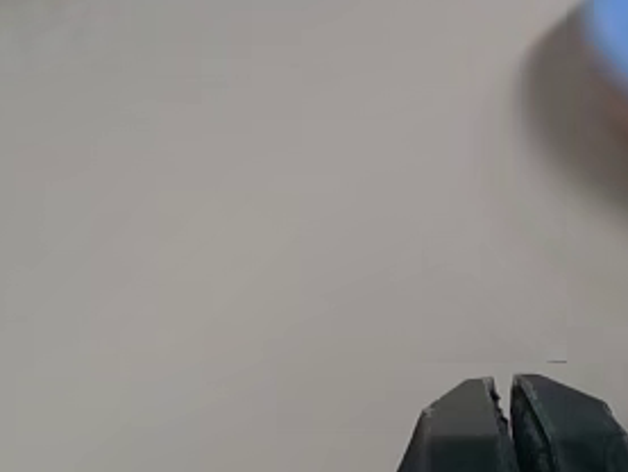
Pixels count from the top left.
Which sits further from the lens, the spot at x=554, y=253 or the spot at x=484, y=452? Return JSON.
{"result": "spot at x=554, y=253"}

Find the depth of the spot at x=547, y=82. Use millimeters. Roughly is fine. Return JSON.
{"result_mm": 303}

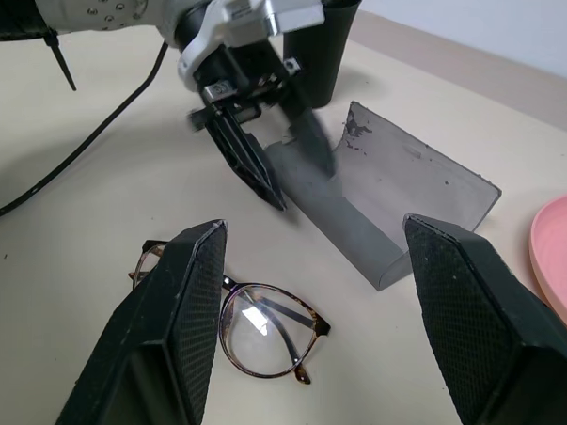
Which sits further from the lens, the spot at x=338, y=409 or the spot at x=527, y=271? Return JSON.
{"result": "spot at x=527, y=271"}

Find the depth of the spot at x=308, y=368. Use millimeters. Roughly is fine. Return JSON.
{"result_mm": 191}

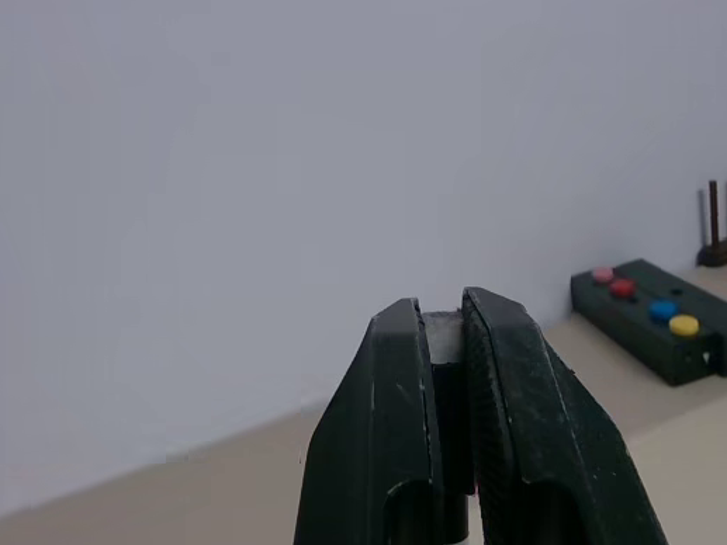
Which sits further from the lens, the spot at x=430, y=379 or the spot at x=520, y=283? Return JSON.
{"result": "spot at x=520, y=283"}

Find the depth of the spot at x=643, y=364. Use millimeters. Roughly is fine. Return JSON.
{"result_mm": 480}

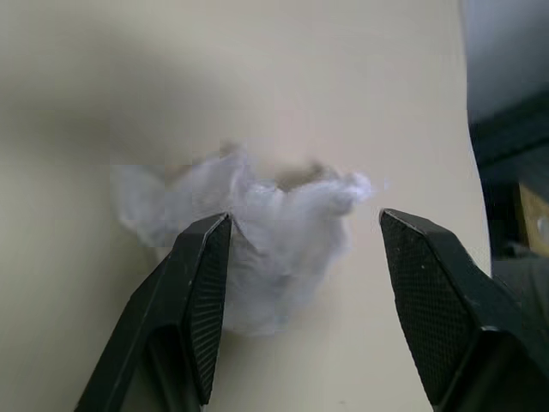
Which sits further from the lens, the spot at x=527, y=44 or the spot at x=242, y=309? Return JSON.
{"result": "spot at x=527, y=44"}

Find the depth of the spot at x=461, y=340. Use millimeters. Roughly is fine. Return JSON.
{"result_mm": 60}

